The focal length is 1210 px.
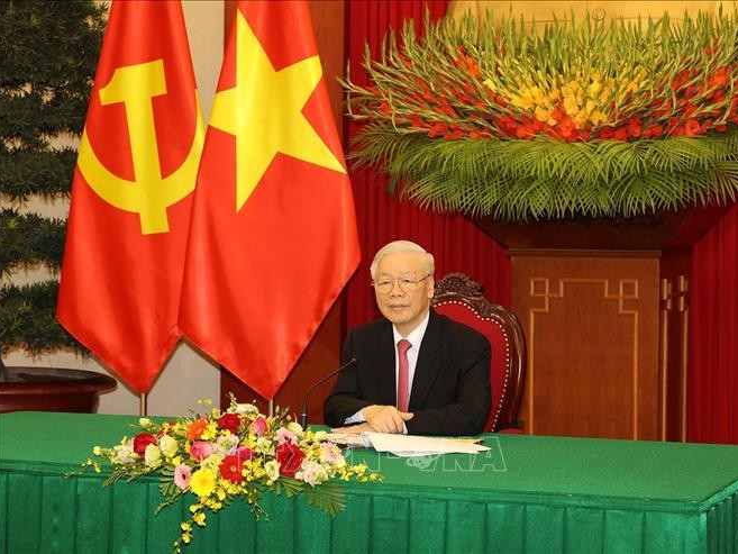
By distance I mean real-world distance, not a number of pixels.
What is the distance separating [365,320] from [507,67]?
2952mm

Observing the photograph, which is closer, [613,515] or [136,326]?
[613,515]

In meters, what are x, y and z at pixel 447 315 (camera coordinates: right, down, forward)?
(0.25, 0.12, 3.90)

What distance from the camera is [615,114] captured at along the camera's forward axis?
318cm

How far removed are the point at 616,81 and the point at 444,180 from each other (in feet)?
1.95

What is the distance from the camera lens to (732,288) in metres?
5.41

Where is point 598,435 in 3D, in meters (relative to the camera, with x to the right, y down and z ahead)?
(0.76, 0.52, 4.01)

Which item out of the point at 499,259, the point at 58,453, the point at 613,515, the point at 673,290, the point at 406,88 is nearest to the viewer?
the point at 613,515

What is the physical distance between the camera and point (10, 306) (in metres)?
4.80

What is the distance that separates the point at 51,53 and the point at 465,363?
2.39 metres

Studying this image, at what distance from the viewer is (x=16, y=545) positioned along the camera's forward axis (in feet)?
9.31

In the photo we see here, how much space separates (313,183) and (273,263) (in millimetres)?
365

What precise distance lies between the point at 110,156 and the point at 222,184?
0.53 m

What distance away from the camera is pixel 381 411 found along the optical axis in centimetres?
321

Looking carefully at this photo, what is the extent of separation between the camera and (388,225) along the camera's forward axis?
19.7ft

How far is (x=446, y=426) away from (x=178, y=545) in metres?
0.86

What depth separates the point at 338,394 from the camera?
3518mm

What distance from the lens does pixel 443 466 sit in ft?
9.06

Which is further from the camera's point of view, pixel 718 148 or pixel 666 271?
pixel 666 271

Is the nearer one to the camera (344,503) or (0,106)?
(344,503)

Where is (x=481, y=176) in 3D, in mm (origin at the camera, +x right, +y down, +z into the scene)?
(314, -279, 3390)

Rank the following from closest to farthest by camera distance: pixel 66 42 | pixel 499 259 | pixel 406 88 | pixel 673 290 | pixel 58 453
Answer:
pixel 58 453 < pixel 406 88 < pixel 673 290 < pixel 66 42 < pixel 499 259

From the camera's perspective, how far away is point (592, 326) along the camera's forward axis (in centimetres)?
403
